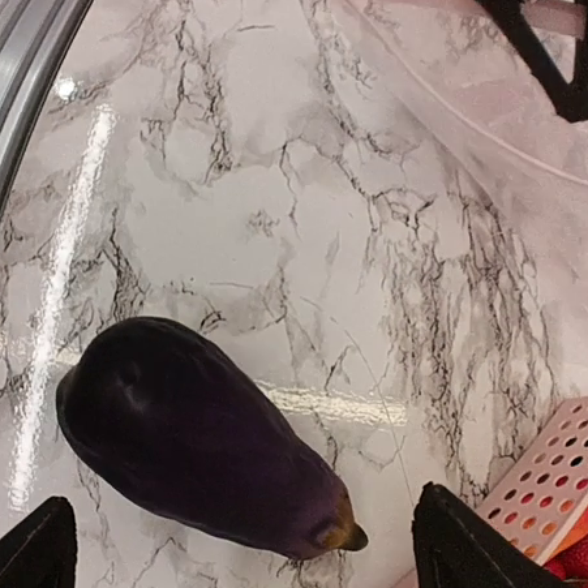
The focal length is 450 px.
Report the horizontal and vertical correction that brings the gripper in line with the pink basket near (536, 505). No need to be exact. Answer in a sentence.

For a straight-on approach to the pink basket near (536, 505), shift the end effector 0.15 m to the right and 0.09 m down.

Would moving the gripper 0.1 m in its pointing direction leave it still before the dark purple eggplant near (159, 411)? Return a boolean.

false

How far is the pink basket near (536, 505) from me, looking through this camera? No need to be exact. Answer in a sentence.

Measured from the camera, the pink basket near (536, 505) is 0.18 m away.

Operator check: the dark purple eggplant near (159, 411) left or right of TCP? Answer in a sentence.

With the gripper as reference, the dark purple eggplant near (159, 411) sits to the left.

